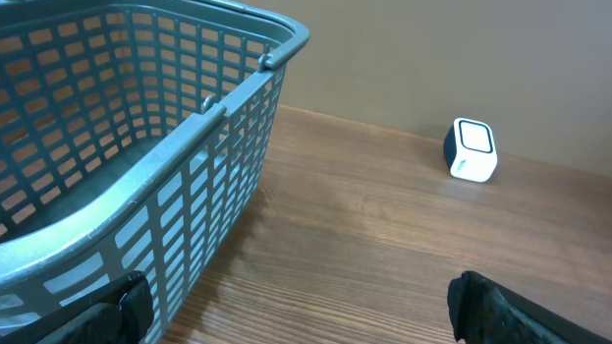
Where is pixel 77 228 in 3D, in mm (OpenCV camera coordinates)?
(-94, 23, 130)

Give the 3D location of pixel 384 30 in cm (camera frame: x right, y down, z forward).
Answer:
(16.6, -29.8, 67.4)

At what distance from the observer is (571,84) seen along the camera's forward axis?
2.253 feet

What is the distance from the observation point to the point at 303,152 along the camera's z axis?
669 millimetres

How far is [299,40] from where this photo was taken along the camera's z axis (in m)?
0.35

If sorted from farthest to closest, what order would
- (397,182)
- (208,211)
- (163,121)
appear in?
1. (397,182)
2. (163,121)
3. (208,211)

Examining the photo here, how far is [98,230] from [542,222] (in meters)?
0.75

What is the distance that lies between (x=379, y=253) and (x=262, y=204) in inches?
8.08

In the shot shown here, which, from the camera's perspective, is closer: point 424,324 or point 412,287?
point 424,324

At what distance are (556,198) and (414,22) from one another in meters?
0.50

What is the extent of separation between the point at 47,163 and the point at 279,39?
1.100 feet

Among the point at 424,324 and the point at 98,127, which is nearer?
the point at 424,324

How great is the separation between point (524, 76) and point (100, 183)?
842mm

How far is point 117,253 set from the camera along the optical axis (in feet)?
0.59

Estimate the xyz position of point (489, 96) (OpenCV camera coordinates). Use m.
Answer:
(0.423, -0.173, 0.730)

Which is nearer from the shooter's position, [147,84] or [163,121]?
[147,84]

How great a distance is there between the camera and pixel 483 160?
0.66m

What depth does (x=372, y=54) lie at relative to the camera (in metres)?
0.71

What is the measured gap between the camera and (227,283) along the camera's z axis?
0.42 m

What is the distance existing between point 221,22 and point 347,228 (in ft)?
1.19

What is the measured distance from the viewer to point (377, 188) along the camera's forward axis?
62.0cm

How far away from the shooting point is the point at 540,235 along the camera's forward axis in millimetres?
594

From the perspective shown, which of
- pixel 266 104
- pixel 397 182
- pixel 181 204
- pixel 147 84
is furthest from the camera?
pixel 397 182
